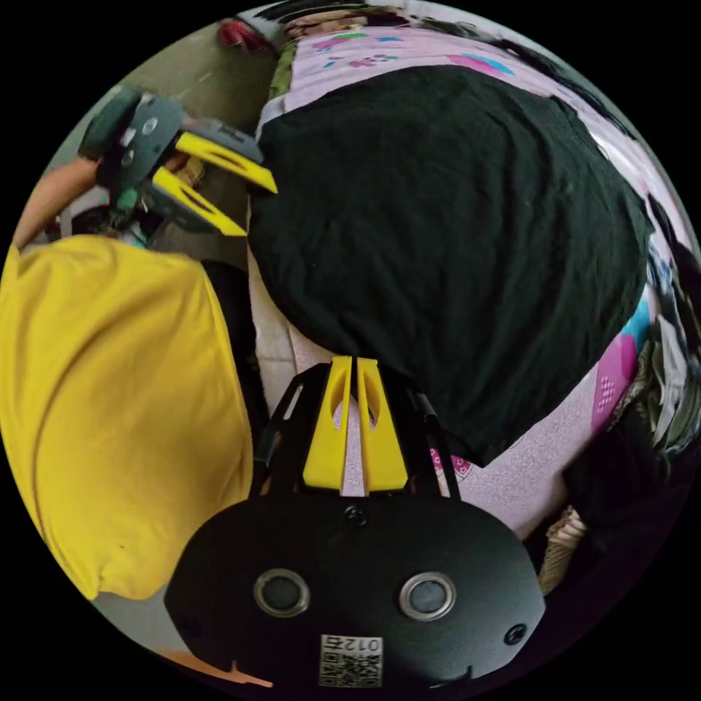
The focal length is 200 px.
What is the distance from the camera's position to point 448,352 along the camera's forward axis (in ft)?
0.50

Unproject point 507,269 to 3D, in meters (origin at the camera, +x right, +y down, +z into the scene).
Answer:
(0.129, -0.074, 0.132)

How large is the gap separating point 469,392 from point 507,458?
9.7 cm

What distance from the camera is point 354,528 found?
0.04m

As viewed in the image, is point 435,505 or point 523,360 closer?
point 435,505

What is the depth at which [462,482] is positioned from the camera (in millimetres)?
173

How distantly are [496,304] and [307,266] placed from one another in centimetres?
15.8

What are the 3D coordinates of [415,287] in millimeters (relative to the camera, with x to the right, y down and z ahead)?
(48, -55, 149)

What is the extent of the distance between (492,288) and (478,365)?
65 millimetres

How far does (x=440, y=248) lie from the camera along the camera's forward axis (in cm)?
13.9

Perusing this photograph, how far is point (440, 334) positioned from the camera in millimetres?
150

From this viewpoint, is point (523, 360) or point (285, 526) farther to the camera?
point (523, 360)

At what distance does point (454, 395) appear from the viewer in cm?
15.8

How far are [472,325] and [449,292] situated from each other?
0.03 m

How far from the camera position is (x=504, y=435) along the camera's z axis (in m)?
0.15

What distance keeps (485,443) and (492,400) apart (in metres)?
0.04

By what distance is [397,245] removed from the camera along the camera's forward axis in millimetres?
144

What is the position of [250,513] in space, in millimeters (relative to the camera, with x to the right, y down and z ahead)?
(-28, 42, 42)

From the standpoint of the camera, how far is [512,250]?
5.04 inches
